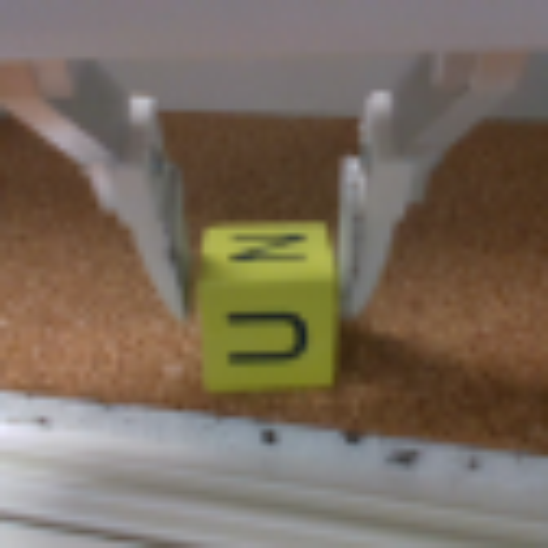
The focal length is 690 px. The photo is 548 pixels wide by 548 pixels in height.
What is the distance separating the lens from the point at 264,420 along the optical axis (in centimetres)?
17.6

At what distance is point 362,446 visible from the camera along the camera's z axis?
174 mm

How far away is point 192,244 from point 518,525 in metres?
0.157

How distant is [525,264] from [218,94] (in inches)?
10.97

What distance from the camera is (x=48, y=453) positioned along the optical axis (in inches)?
7.23

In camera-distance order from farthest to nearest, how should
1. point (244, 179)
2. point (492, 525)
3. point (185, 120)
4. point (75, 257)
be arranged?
point (185, 120), point (244, 179), point (75, 257), point (492, 525)

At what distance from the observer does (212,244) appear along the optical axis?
0.184 m

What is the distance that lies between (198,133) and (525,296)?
24.1 centimetres

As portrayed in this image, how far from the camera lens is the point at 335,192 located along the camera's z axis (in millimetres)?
315

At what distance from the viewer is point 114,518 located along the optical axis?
0.164m

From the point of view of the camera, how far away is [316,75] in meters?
0.454

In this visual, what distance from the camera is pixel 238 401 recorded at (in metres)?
0.180

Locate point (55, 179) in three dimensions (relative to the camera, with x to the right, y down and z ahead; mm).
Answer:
(-110, -47, 336)

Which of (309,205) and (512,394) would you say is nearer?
(512,394)

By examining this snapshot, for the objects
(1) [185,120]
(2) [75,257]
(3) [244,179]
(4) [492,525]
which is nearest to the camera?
(4) [492,525]

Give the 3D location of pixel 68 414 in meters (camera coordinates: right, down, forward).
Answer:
(-0.058, 0.038, 0.187)

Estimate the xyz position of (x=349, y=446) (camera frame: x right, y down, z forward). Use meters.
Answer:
(0.017, 0.044, 0.174)

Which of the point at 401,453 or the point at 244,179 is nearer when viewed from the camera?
the point at 401,453

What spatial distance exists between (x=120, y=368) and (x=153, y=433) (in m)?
0.022

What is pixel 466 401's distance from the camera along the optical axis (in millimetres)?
178

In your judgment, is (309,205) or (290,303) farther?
(309,205)

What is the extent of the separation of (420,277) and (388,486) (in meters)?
0.088

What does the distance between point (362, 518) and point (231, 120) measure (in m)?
0.321
